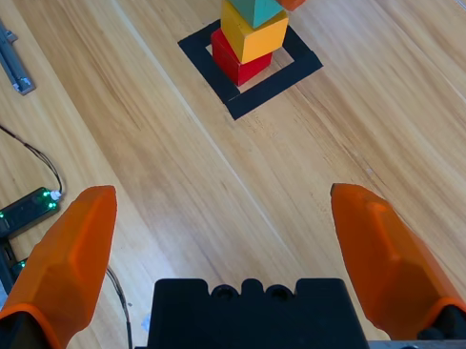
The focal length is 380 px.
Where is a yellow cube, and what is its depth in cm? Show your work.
Position in the image: (251, 44)
Edge pixels: (221, 27), (282, 41)
Apparent span = √((282 - 221)² + (41 - 27)²) = 63 px
Physical span ≈ 5.2 cm
Distance from the camera = focal length · physical span / apparent span = 380 · 5.2 / 63 = 31.4 cm
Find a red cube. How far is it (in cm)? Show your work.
Position in the image: (240, 72)
Edge pixels: (213, 50), (260, 72)
Apparent span = √((260 - 213)² + (72 - 50)²) = 52 px
Physical span ≈ 4.9 cm
Distance from the camera = focal length · physical span / apparent span = 380 · 4.9 / 52 = 35.8 cm
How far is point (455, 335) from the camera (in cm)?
8.5
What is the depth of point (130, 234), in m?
0.326
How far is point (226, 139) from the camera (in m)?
0.344
